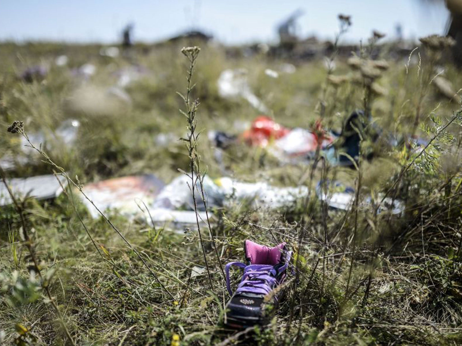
Tell me the distance from the camera to the purple sneaker at (256, 283). I need it in centimeters. Don't use digits. -> sixty-two centimetres
Give me the range from the camera to point (90, 275). I need it in centimeters. Don't use digits. -> seventy-one centimetres
Give the depth of point (261, 263) relative to the camera. I need it in centimeters. Don't use digits. -> sixty-eight centimetres
What is the distance between point (90, 275) and the purple sneaker at (256, 283), measured point to point, in centimeters? Don't use digits. -> twenty-nine centimetres
what is distance of point (257, 275) to the camera
I need it in centimeters. Don't use digits. -> sixty-four centimetres
From the camera, how far is point (423, 161), in centimeters? Don't use digits. -> sixty-three centimetres
